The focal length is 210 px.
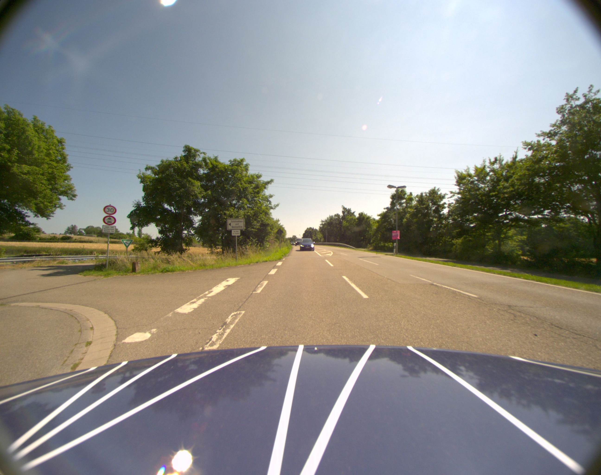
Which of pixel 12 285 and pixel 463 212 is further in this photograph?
pixel 463 212

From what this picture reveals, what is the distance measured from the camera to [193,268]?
12170mm

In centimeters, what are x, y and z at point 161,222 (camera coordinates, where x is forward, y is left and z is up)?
(1678, 1119, 141)

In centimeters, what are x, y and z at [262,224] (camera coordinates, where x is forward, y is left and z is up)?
(1916, 359, 141)

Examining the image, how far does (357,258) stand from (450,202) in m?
13.9

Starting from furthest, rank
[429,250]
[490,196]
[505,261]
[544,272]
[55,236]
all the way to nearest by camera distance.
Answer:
[55,236]
[429,250]
[490,196]
[505,261]
[544,272]

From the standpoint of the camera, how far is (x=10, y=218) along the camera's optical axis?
588 inches

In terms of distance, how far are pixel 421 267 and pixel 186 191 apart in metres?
16.3

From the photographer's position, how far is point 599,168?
10131 mm

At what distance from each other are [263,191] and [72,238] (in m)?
78.1

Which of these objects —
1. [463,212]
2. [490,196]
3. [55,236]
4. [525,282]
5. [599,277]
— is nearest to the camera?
[525,282]

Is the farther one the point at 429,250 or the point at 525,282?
the point at 429,250

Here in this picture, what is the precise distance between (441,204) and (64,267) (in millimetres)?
33989

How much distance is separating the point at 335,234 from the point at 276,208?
47585mm

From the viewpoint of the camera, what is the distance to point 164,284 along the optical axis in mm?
8749

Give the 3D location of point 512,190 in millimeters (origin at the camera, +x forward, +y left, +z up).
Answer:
(13653, -13660, 3194)

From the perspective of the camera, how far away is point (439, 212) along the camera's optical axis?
2253 centimetres

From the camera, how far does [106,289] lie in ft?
27.2

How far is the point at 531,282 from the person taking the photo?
702cm

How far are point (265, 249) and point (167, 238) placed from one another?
9522 millimetres

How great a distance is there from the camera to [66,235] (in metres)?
62.8

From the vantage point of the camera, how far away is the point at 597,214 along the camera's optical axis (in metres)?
11.0

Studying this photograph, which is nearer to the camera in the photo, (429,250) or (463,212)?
(463,212)
